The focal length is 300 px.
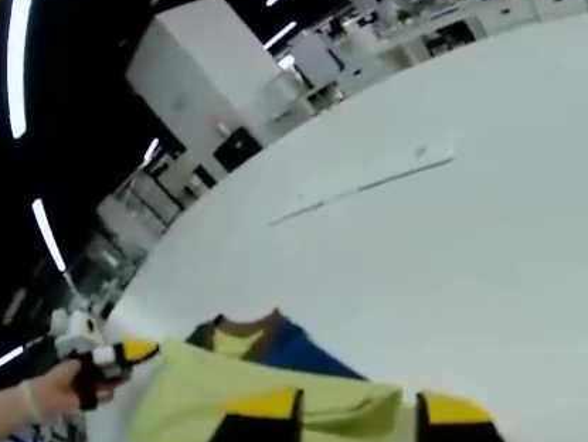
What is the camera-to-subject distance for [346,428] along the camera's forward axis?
0.435 feet

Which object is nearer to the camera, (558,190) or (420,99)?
(558,190)

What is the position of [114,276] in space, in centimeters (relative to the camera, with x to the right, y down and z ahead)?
(-358.3, 94.8, 498.0)

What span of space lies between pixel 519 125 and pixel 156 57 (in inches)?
133.04

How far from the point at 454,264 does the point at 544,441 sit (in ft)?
0.418

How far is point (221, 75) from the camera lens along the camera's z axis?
2650 millimetres

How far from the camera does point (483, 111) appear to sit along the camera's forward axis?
292 millimetres

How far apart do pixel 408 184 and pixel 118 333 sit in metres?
1.038

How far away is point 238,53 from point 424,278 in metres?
3.336

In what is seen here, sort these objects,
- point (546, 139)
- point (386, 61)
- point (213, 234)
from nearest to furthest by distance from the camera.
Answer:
point (546, 139) → point (213, 234) → point (386, 61)

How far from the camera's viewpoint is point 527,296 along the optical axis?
11.8 centimetres

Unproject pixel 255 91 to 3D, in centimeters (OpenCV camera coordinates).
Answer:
(-44.4, -134.2, 287.5)

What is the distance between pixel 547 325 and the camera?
98 millimetres

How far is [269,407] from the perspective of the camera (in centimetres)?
8.6

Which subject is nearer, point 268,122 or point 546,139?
point 546,139

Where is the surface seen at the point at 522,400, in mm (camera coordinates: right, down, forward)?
(97, 79, 84)

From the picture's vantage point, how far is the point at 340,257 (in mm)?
273

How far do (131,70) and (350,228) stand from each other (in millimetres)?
3735

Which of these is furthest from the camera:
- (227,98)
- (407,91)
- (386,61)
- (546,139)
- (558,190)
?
(227,98)

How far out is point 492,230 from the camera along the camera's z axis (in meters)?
0.168

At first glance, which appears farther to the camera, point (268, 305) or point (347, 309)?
point (268, 305)

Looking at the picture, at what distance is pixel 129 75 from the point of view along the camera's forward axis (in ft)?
9.455

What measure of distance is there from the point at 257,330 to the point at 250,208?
0.402 meters
